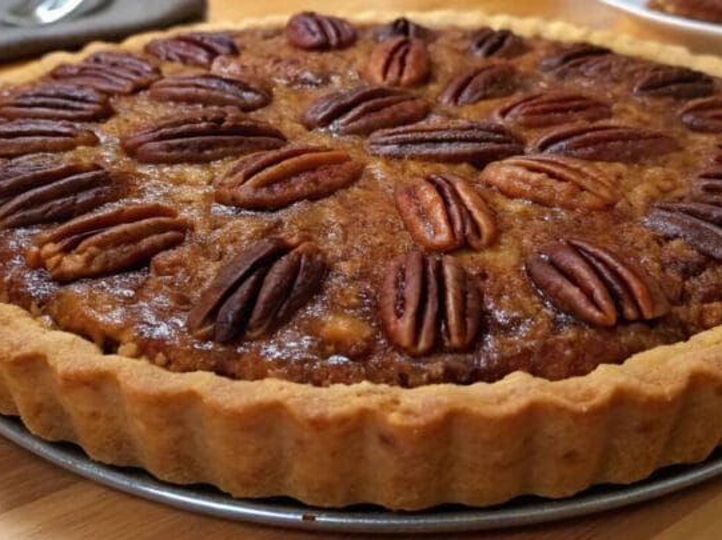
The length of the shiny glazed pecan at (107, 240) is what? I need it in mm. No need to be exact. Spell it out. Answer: Thirty-six millimetres
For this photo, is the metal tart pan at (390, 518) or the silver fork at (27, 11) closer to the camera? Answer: The metal tart pan
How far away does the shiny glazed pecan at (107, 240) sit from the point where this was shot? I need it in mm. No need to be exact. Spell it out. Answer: Three hundred sixty-seven millimetres
